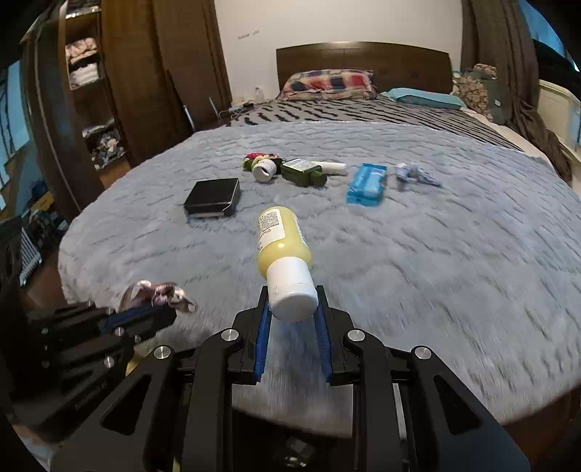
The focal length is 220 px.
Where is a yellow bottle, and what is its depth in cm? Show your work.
Pixel: (285, 257)
Edges: (258, 267), (311, 260)
Size in pixels = √((311 − 258)² + (267 − 260)²) = 53 px
Real size ≈ 3.0 cm
Depth = focal length × real size / size in pixels = 220 × 3.0 / 53 = 12.5 cm
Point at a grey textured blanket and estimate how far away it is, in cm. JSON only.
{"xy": [468, 269], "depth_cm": 15.9}
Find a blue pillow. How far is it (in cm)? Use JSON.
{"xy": [406, 96], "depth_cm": 107.0}
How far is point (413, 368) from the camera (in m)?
0.06
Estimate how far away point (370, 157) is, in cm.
38.2
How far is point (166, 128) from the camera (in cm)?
129.2
